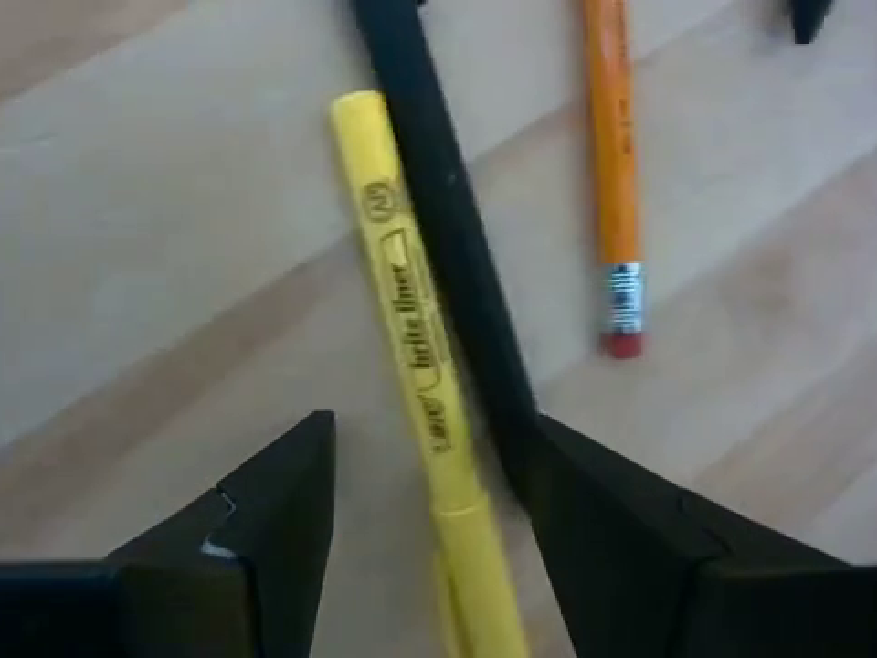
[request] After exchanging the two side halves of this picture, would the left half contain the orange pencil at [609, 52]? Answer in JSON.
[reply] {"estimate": "yes"}
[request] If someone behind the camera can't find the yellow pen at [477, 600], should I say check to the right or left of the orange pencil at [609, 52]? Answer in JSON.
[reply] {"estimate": "left"}
